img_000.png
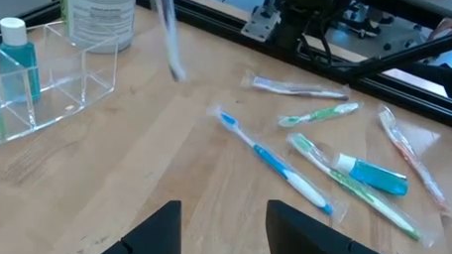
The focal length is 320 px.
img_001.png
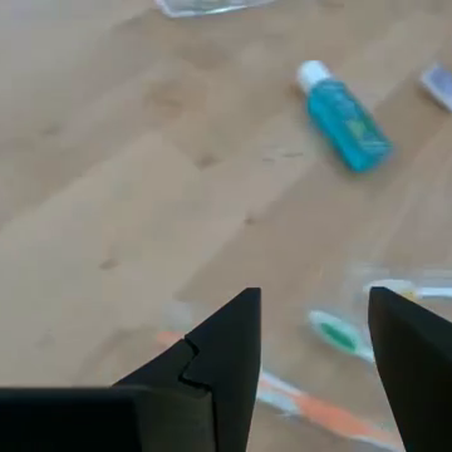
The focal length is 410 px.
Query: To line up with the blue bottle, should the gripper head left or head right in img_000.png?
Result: left
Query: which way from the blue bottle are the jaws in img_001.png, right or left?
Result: left
